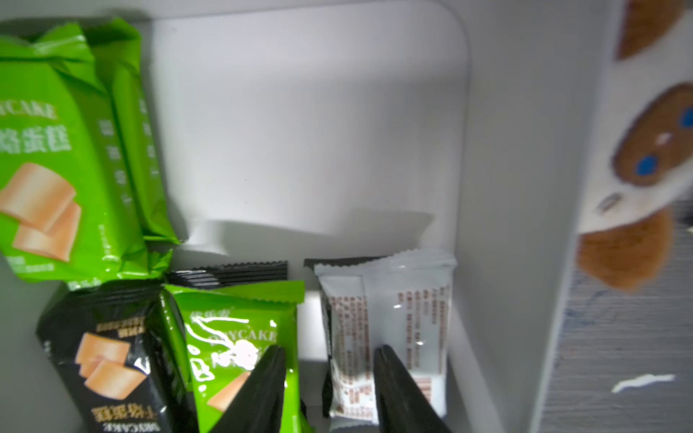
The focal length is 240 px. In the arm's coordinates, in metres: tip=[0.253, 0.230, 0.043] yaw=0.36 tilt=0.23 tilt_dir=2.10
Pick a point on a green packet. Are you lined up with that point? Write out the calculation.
Green packet: at (232, 337)
Spot straight below the gripper: (338, 351)
Offset right in the image ≈ -0.041 m
Offset up in the image ≈ 0.008 m
Image right, in the arm's axes = (cos(yaw), sin(yaw)) = (cos(0.36), sin(0.36)) = (0.936, 0.352)
Image up, in the arm's axes = (-sin(yaw), cos(yaw)) = (-0.352, 0.936)
Move = offset right × image right + offset up × image up = -0.041 × (0.936, 0.352) + 0.008 × (-0.352, 0.936) = (-0.041, -0.007) m
Target = tip + move = (0.253, 0.230) + (-0.041, -0.007) = (0.212, 0.223) m
Distance to move = √((-0.041)² + (-0.007)²) = 0.042 m
Lined up (within 0.02 m)? 0.042 ≥ 0.02, so no
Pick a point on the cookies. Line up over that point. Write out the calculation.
Cookies: at (56, 168)
Spot straight below the gripper: (338, 351)
Offset right in the image ≈ -0.089 m
Offset up in the image ≈ 0.067 m
Image right, in the arm's axes = (cos(yaw), sin(yaw)) = (cos(0.36), sin(0.36)) = (0.936, 0.352)
Image up, in the arm's axes = (-sin(yaw), cos(yaw)) = (-0.352, 0.936)
Move = offset right × image right + offset up × image up = -0.089 × (0.936, 0.352) + 0.067 × (-0.352, 0.936) = (-0.107, 0.031) m
Target = tip + move = (0.253, 0.230) + (-0.107, 0.031) = (0.146, 0.261) m
Distance to move = √((-0.107)² + 0.031²) = 0.111 m
Lined up to begin with (within 0.02 m)? 0.111 ≥ 0.02, so no
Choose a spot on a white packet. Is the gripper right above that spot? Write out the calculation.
White packet: at (397, 315)
Spot straight below the gripper: (338, 351)
Offset right in the image ≈ 0.023 m
Offset up in the image ≈ 0.015 m
Image right, in the arm's axes = (cos(yaw), sin(yaw)) = (cos(0.36), sin(0.36)) = (0.936, 0.352)
Image up, in the arm's axes = (-sin(yaw), cos(yaw)) = (-0.352, 0.936)
Move = offset right × image right + offset up × image up = 0.023 × (0.936, 0.352) + 0.015 × (-0.352, 0.936) = (0.016, 0.022) m
Target = tip + move = (0.253, 0.230) + (0.016, 0.022) = (0.269, 0.252) m
Distance to move = √(0.016² + 0.022²) = 0.027 m
Lined up (within 0.02 m)? 0.027 ≥ 0.02, so no
